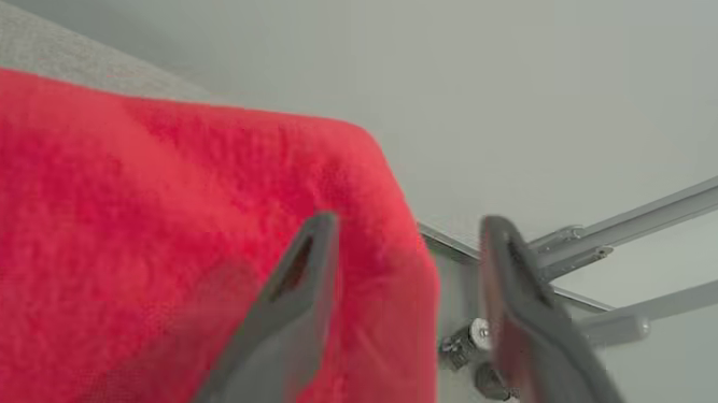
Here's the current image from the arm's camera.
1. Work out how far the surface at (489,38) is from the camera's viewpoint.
Approximately 49.5 cm
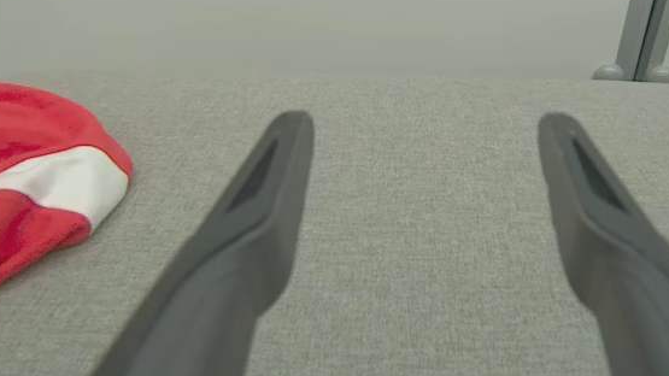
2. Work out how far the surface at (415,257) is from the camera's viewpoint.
Approximately 27.4 cm
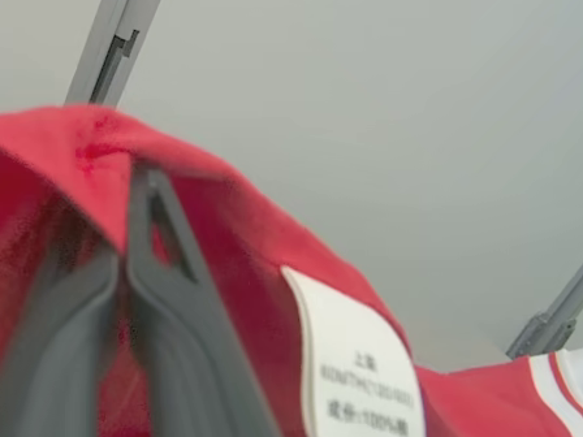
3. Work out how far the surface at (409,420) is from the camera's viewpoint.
Approximately 11.7 cm
